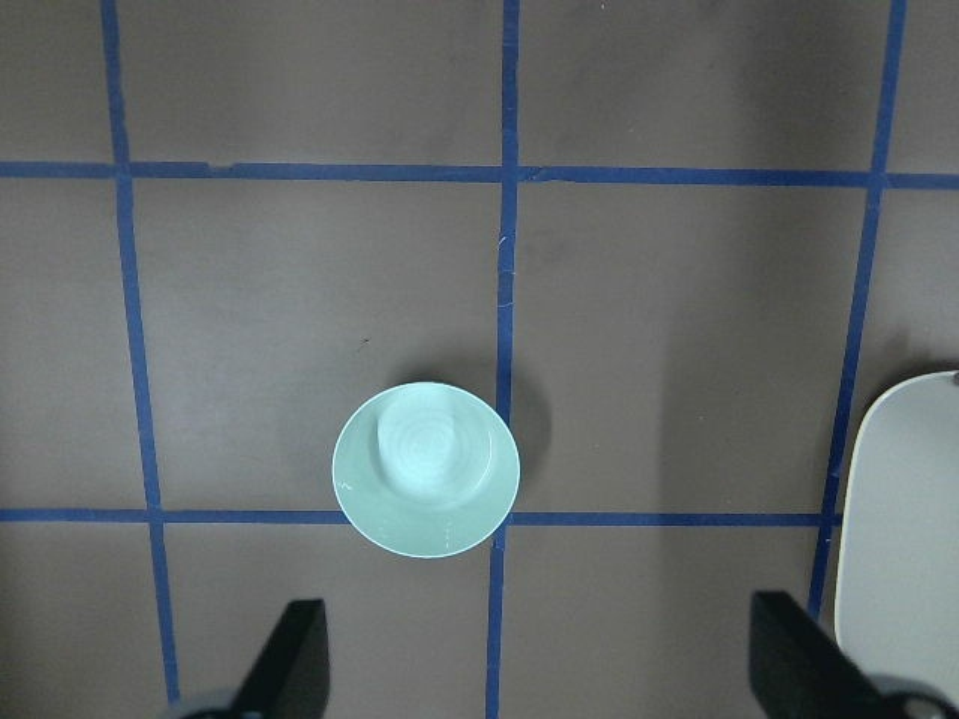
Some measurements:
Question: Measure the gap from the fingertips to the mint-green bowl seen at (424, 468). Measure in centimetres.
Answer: Approximately 33.0 centimetres.

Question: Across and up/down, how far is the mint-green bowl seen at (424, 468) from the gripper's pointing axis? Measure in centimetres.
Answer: 5.4 centimetres left, 4.8 centimetres down.

